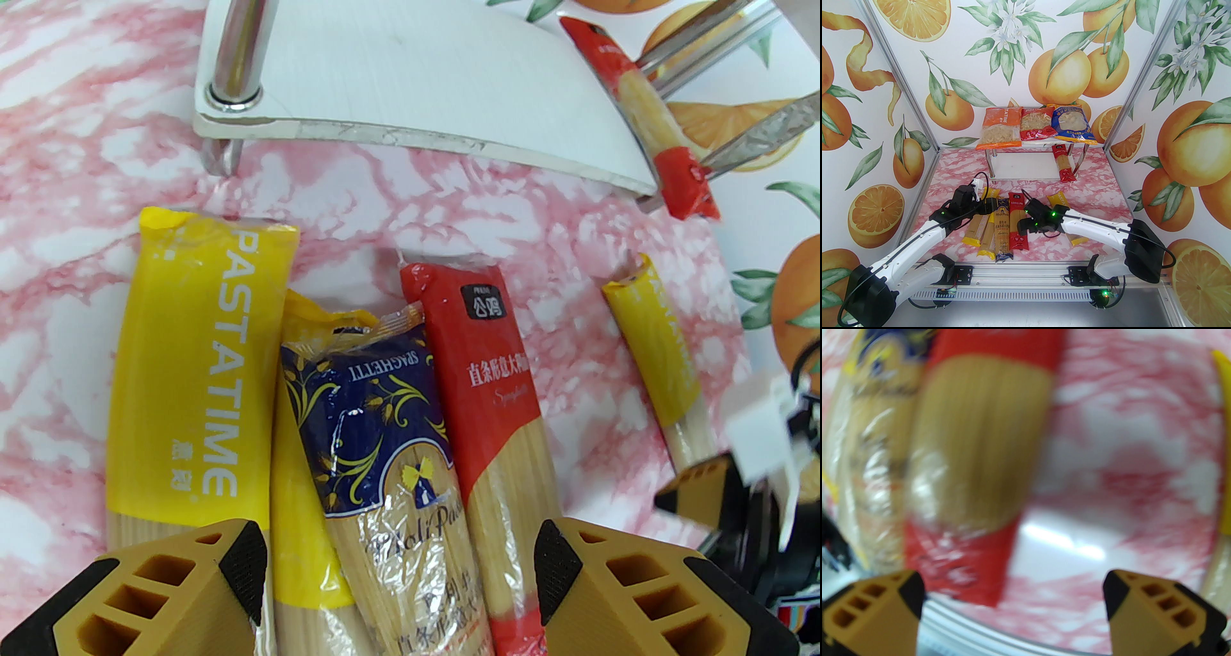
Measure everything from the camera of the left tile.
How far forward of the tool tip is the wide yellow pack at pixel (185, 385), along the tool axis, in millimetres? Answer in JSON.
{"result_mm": 86}
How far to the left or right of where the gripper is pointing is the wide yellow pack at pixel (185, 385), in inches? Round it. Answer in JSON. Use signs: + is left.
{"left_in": 3}
